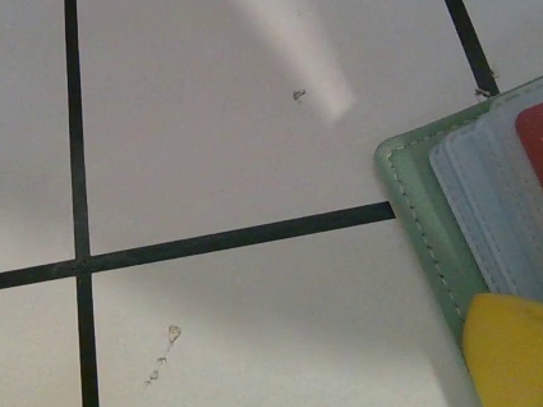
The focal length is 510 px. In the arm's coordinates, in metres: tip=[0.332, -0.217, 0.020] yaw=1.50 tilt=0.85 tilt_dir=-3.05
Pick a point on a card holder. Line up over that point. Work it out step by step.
Card holder: at (441, 209)
Spot straight below the gripper: (228, 321)
Error right in the picture: about 0.045 m
Error up in the picture: about 0.021 m
Picture right, in the arm's axes = (cos(yaw), sin(yaw)) = (cos(1.50), sin(1.50)) = (0.071, 0.997)
Picture up, in the arm's axes = (-sin(yaw), cos(yaw)) = (-0.997, 0.071)
Move = error right * picture right + error up * picture up = 0.045 * (0.071, 0.997) + 0.021 * (-0.997, 0.071) = (-0.018, 0.046) m
Target = tip + move = (0.332, -0.217) + (-0.018, 0.046) = (0.314, -0.171) m
Length of the move = sqrt((-0.018)^2 + 0.046^2) = 0.049 m
Lined up before the move (within 0.02 m)? 0.049 >= 0.02, so no
